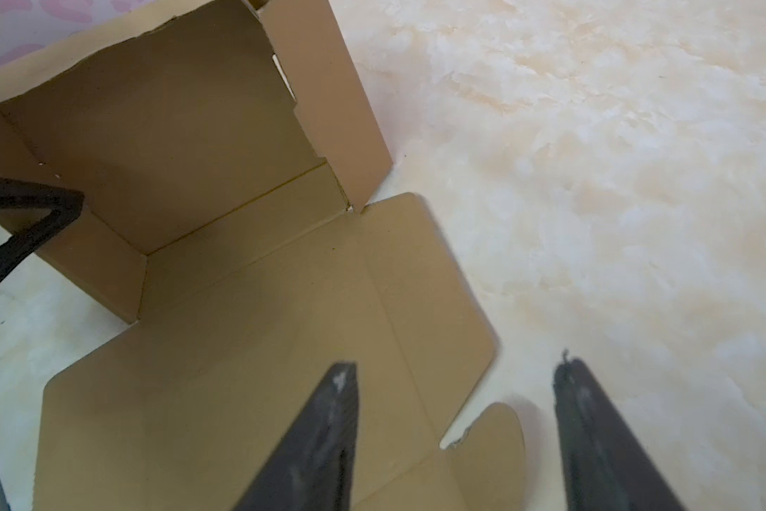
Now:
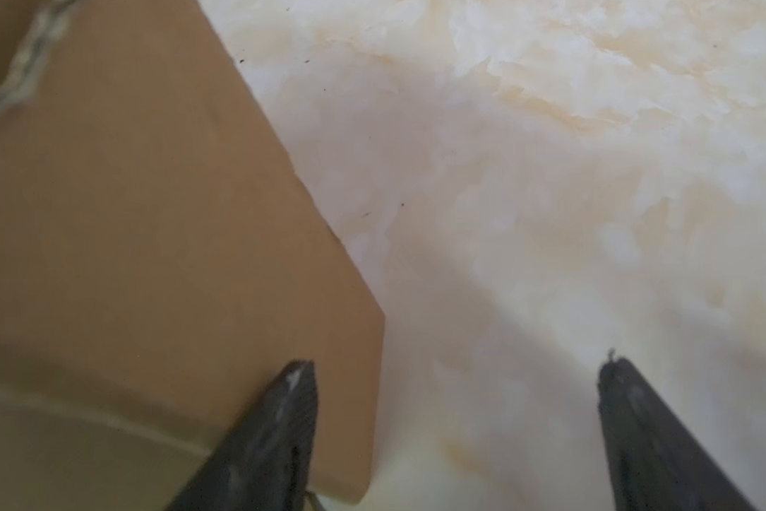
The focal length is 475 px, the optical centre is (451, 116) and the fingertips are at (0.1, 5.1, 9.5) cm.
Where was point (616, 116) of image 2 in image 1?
[525, 103]
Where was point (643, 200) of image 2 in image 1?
[537, 145]
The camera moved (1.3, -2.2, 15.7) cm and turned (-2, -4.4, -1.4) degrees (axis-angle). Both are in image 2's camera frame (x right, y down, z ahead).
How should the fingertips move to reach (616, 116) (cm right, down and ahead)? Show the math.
Match in image 1: (525, 103)
Lens distortion: small
With the camera's turn undone = (525, 103) rotated by (2, 4.4, 1.4) degrees = (564, 88)
Disparity in x = 564 - 616 = -52 px
Pixels from centre = 564 - 451 = 113 px
Depth = (focal length * move right - pixels from centre * move ahead) / disparity = (475 * 1.3 - 113 * 15.7) / (-52) = (617.5 - 1774.1) / (-52) = -1156.6 / (-52) = 22.2 cm
Right of the camera = (x - centre x) * depth / focal length = (616 - 451) * 22.2 / 475 = 7.7 cm
Down from the camera = (y - centre y) * depth / focal length = (116 - 116) * 22.2 / 475 = 0.0 cm
Offset = (right, down, depth) - fingertips = (7.7, 0.0, 22.2) - (0.1, 5.1, 9.5) = (7.6, -5.1, 12.7) cm
If I closed now, would that point be between the fingertips? no
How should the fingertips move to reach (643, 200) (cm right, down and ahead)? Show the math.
Match in image 1: (537, 145)
Lens distortion: small
With the camera's turn undone = (537, 145) rotated by (2, 4.4, 1.4) degrees = (575, 131)
Disparity in y = 131 - 200 = -69 px
Pixels from centre = 131 - 116 = 15 px
Depth = (focal length * move down - pixels from centre * move ahead) / disparity = (475 * (-2.2) - 15 * 15.7) / (-69) = (-1045 - 235.5) / (-69) = -1280.5 / (-69) = 18.6 cm
Right of the camera: about 7.5 cm
Down from the camera: about 3.0 cm
Offset = (right, down, depth) - fingertips = (7.5, 3.0, 18.6) - (0.1, 5.1, 9.5) = (7.4, -2.1, 9.1) cm
If I closed now, would that point be between the fingertips? no
